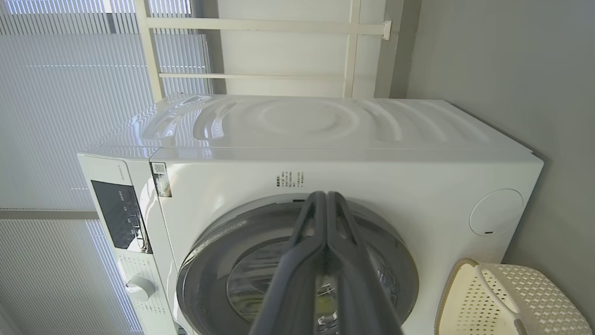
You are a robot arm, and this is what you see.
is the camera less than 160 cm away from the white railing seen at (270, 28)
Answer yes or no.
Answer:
Yes.
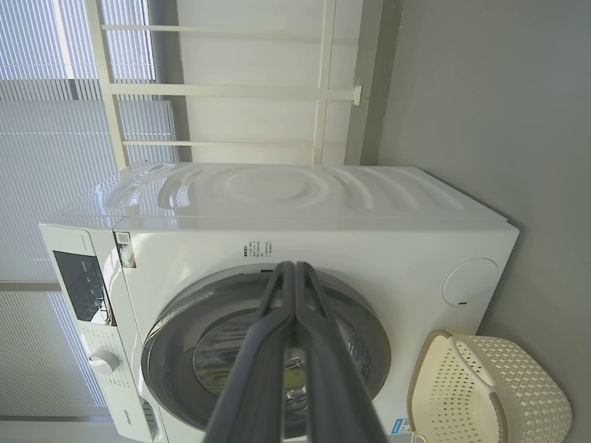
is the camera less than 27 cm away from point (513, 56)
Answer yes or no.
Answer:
No.
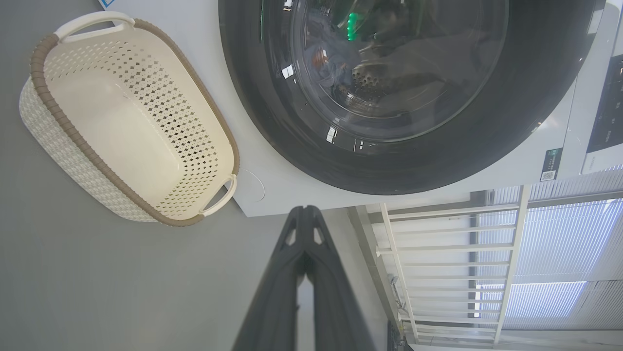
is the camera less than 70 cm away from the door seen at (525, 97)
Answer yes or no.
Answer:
Yes.
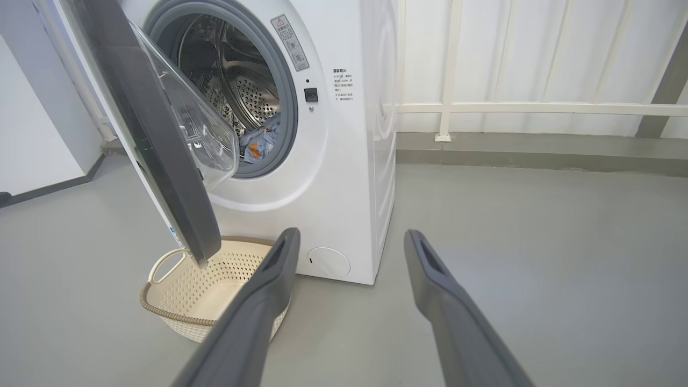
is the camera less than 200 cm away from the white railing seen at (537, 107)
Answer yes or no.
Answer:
Yes.
